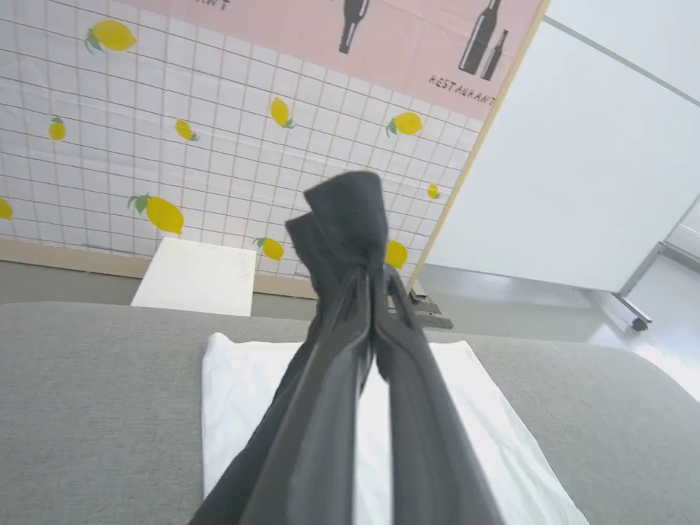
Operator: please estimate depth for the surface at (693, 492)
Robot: 41.2 cm
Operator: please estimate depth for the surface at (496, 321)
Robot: 128.8 cm
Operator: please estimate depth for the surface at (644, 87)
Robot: 106.0 cm
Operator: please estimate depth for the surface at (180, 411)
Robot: 32.7 cm
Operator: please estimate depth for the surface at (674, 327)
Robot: 178.7 cm
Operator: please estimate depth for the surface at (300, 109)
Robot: 75.4 cm
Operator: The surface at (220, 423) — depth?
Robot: 32.2 cm
